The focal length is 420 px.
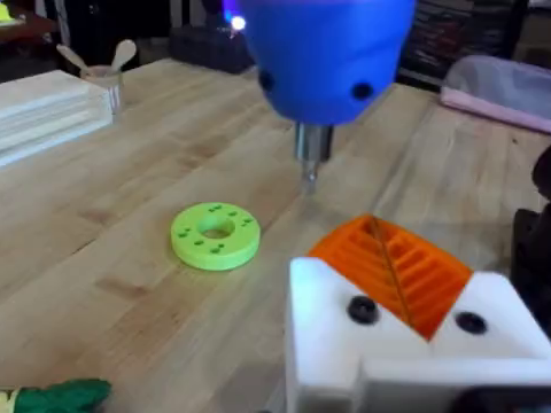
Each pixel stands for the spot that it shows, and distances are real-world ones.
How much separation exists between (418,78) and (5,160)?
5.606 feet

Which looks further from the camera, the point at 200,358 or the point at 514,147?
the point at 514,147

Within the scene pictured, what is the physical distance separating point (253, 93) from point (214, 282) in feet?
1.618

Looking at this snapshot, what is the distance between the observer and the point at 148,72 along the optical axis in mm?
823

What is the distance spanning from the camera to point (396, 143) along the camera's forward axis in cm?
67.7

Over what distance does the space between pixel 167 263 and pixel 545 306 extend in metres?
0.356

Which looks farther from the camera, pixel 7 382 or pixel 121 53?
pixel 121 53

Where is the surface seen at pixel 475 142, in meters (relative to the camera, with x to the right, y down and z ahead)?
(0.338, -0.107, 0.712)

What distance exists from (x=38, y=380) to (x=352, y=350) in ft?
0.924

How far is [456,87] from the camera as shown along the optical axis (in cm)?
81.5

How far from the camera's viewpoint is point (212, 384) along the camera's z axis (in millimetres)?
306

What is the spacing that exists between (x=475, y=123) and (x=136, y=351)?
71.9 cm

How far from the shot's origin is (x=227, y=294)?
1.241 ft

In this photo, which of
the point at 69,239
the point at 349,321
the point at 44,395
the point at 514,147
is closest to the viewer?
the point at 349,321

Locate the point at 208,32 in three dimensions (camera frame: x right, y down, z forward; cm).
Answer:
(-13.9, -36.0, 86.7)

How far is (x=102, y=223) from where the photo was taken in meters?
0.441

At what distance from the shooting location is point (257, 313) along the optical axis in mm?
363

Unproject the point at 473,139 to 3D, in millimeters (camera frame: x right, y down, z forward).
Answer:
(338, -115, 720)

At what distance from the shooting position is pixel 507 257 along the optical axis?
46.8 cm

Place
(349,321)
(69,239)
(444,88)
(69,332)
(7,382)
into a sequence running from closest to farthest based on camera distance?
(349,321) → (7,382) → (69,332) → (69,239) → (444,88)

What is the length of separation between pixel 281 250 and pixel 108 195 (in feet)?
0.702

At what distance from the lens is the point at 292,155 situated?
60.7 centimetres

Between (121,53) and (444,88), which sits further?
(444,88)
